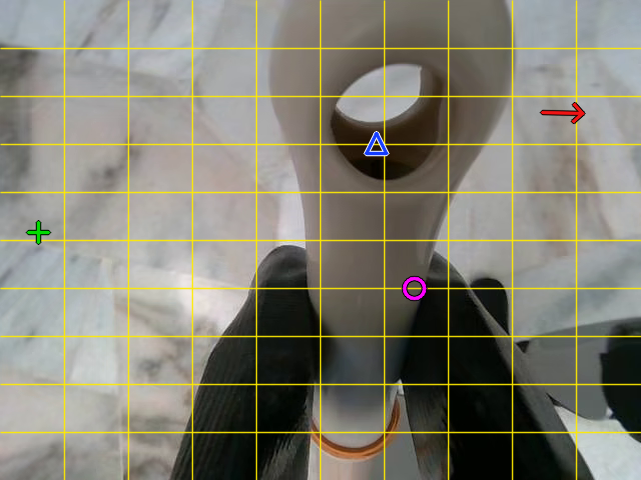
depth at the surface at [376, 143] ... 6.6 cm
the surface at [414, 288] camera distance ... 6.8 cm
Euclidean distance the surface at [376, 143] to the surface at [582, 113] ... 76.9 cm
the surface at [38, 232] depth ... 68.2 cm
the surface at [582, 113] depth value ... 67.7 cm
